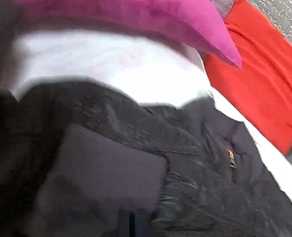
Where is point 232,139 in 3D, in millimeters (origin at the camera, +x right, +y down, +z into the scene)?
(115, 23, 247)

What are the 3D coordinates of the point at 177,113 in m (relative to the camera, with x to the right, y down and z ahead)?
(0.035, -0.007, 0.223)

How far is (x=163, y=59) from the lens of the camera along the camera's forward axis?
0.252m

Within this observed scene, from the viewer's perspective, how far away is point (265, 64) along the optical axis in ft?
1.529

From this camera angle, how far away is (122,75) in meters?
0.222

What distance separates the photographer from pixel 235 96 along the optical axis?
0.438m

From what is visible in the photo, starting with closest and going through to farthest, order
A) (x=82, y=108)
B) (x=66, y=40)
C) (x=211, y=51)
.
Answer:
(x=82, y=108)
(x=66, y=40)
(x=211, y=51)

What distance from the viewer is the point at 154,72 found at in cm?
24.2

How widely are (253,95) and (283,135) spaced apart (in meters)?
0.159

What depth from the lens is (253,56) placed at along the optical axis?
467mm

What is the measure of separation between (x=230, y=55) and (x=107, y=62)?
0.611 ft

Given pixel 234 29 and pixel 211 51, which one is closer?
pixel 211 51

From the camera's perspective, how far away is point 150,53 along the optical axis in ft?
0.802

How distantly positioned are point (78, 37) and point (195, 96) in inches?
6.50

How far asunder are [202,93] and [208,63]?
21.9 cm

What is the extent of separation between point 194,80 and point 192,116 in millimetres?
65

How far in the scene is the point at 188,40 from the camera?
0.260 metres

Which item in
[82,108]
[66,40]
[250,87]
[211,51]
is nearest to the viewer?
[82,108]

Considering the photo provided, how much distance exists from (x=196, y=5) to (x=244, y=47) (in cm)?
33.2

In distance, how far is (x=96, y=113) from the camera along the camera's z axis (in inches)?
6.70

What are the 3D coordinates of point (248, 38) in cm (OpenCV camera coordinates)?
(28.7, -23.9, 48.1)

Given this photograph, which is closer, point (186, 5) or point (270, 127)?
point (186, 5)

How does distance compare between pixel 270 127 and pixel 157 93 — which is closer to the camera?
pixel 157 93
